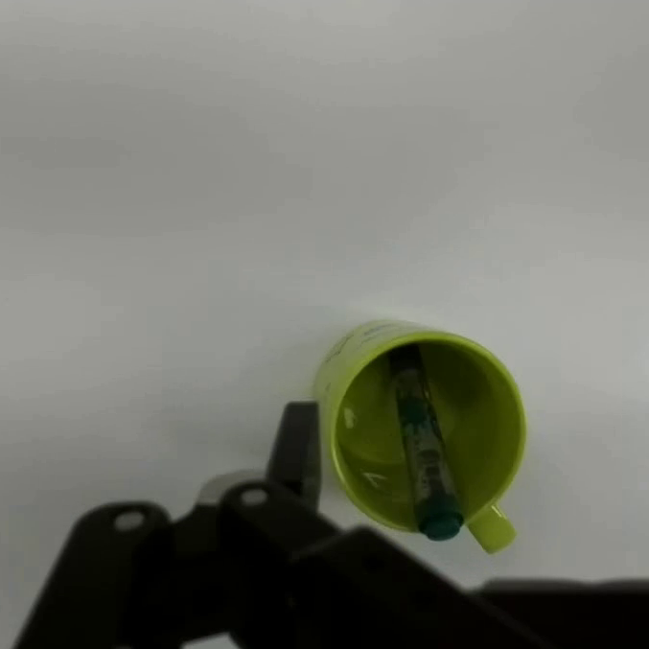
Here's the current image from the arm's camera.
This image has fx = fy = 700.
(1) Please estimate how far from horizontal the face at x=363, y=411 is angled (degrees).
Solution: About 4°
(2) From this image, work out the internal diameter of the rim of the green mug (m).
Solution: About 0.079 meters
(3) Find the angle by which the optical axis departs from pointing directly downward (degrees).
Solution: About 6°
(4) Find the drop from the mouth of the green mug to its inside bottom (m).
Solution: About 0.087 meters
